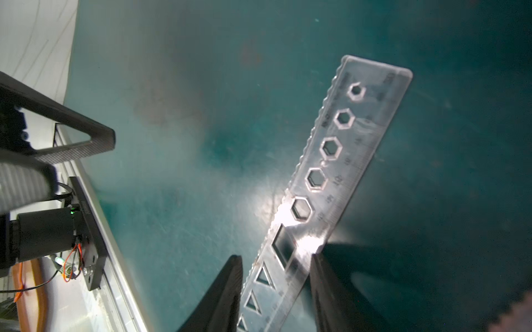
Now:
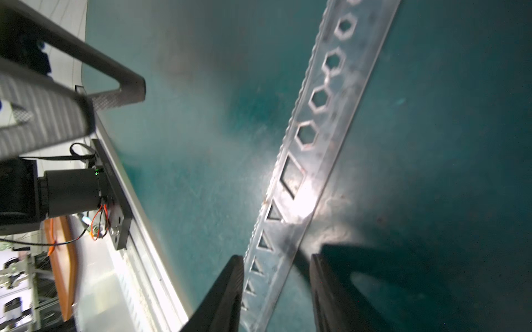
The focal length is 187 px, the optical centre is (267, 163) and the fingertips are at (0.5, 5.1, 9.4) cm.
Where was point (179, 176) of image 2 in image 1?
[150, 214]
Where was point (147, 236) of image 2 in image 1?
[121, 274]
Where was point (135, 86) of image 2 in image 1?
[105, 137]
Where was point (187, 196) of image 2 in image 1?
[158, 233]
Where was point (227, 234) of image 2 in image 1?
[191, 268]
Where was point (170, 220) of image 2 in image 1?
[143, 257]
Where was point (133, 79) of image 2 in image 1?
[103, 131]
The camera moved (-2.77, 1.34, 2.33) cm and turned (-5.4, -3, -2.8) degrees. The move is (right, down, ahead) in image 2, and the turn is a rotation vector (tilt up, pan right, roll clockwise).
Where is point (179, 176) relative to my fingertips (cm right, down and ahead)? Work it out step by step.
Match in image 1: (150, 214)
Lens distortion: small
With the camera's turn undone = (150, 214) rotated by (5.4, 3, 2.8) degrees = (163, 189)
Shift in x = 163 - 179 = -16 px
Pixels from centre = 163 - 267 = -104 px
Depth = (focal length * move right - pixels from centre * move ahead) / shift = (187 * (-2.77) - (-104) * 2.33) / (-16) = (-517.99 - (-242.32)) / (-16) = -275.67 / (-16) = 17.2 cm
Right of the camera = (x - centre x) * depth / focal length = (179 - 267) * 17.2 / 187 = -8.1 cm
Down from the camera = (y - centre y) * depth / focal length = (176 - 163) * 17.2 / 187 = 1.2 cm
From the fingertips = (right, down, depth) - fingertips = (-8.1, 1.2, 17.2) - (0.5, 5.1, 9.4) = (-8.6, -3.9, 7.8) cm
Between the fingers? no
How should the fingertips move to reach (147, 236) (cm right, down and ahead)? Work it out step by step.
Match in image 1: (121, 274)
Lens distortion: small
With the camera's turn undone = (121, 274) rotated by (5.4, 3, 2.8) degrees = (138, 242)
Shift in x = 138 - 147 = -9 px, too small to triangulate
Depth by eye ≈ 22.4 cm
Right of the camera ≈ -14.5 cm
Down from the camera ≈ 8.2 cm
From the fingertips = (right, down, depth) - fingertips = (-14.5, 8.2, 22.4) - (0.5, 5.1, 9.4) = (-15.0, 3.1, 13.0) cm
Between the fingers? no
